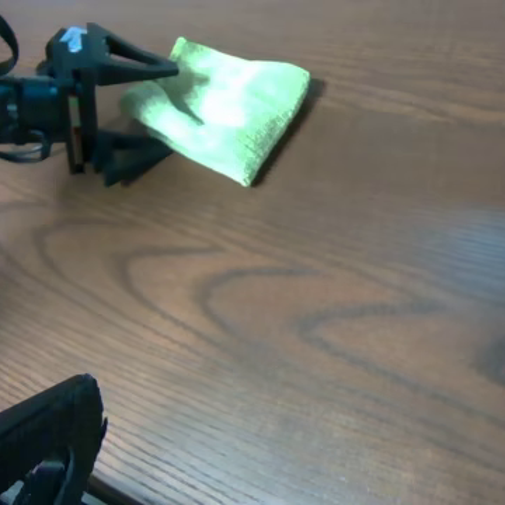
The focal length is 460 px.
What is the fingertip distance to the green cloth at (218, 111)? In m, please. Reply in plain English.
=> 0.385 meters.
